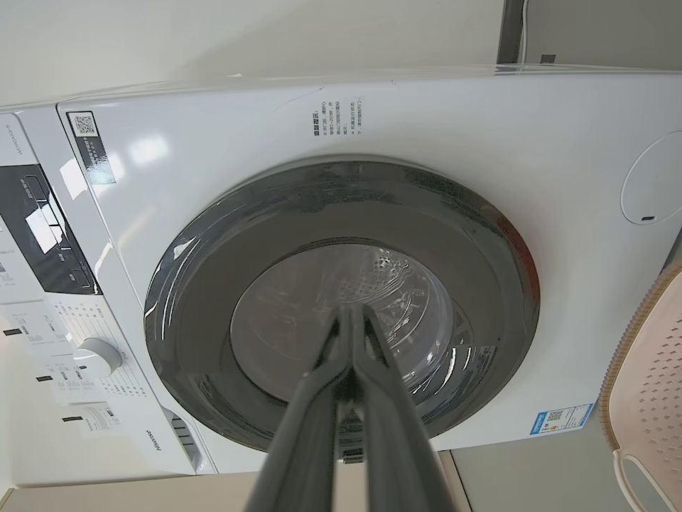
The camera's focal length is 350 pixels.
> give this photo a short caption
gripper facing a white front-loading washer
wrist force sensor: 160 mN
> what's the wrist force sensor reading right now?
160 mN
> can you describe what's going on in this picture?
a gripper is pointed at a white front-loading washing machine with a dark round door, and the machine appears turned sideways in the view. its control panel and knob are on the left, and part of a pink perforated basket shows on the right. the door is shut and the drum can be seen through the glass.
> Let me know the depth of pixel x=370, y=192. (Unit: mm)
315
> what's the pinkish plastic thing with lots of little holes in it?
a plastic basket
